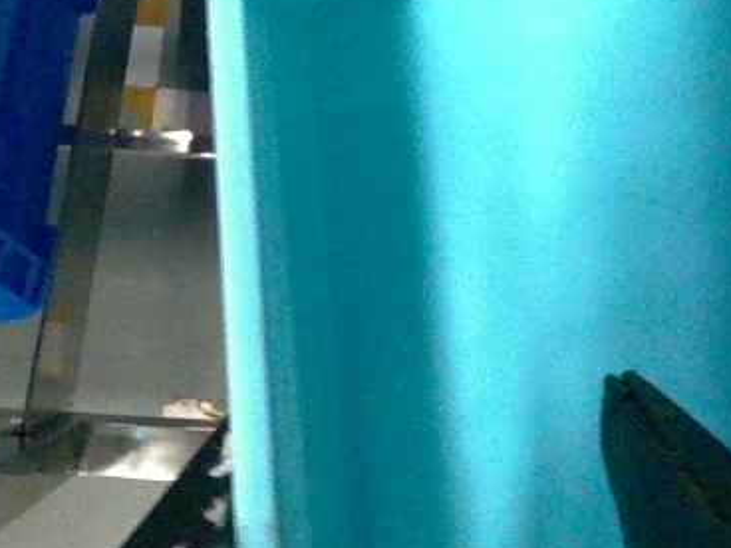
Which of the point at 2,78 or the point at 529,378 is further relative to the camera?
the point at 2,78

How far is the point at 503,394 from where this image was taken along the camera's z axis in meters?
0.17

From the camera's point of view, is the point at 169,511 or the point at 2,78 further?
the point at 2,78

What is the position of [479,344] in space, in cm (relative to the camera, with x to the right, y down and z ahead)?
(2.5, 1.5, 17.5)

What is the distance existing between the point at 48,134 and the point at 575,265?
0.45m

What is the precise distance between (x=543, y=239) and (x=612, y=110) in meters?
0.03

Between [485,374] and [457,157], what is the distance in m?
0.05

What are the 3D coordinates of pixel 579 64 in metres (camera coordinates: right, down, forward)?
(0.049, -0.049, 0.183)

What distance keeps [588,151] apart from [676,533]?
113 millimetres

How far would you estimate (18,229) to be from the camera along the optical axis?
48.7 centimetres

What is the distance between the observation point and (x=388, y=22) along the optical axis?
18.8cm

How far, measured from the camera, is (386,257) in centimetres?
18.0

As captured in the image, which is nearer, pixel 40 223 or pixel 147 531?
pixel 147 531

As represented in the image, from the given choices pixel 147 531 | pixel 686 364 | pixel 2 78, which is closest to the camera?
pixel 147 531

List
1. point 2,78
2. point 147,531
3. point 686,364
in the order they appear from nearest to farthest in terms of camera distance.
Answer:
1. point 147,531
2. point 686,364
3. point 2,78

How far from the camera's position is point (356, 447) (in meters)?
0.17

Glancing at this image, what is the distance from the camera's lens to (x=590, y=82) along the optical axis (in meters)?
0.18

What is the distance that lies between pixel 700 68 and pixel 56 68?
46.7 cm

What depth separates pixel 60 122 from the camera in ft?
1.83

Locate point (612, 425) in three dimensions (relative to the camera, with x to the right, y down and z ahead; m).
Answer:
(0.030, 0.018, 0.098)

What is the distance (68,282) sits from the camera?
1.870 ft

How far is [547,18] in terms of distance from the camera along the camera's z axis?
0.608 ft
